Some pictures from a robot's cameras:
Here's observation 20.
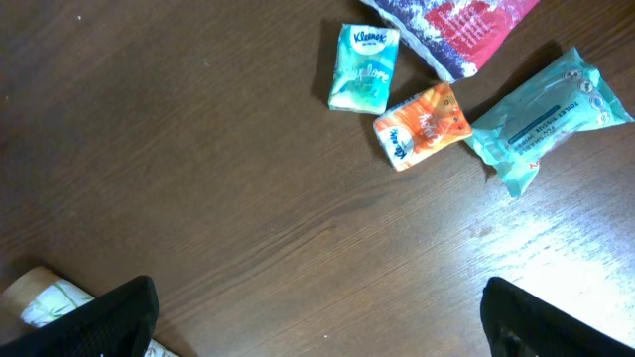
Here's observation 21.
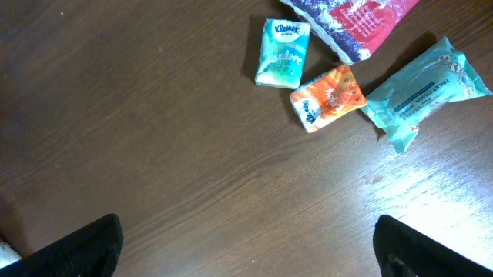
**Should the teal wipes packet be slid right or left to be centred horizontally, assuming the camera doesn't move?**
Left.

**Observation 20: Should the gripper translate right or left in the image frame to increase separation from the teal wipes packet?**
Left.

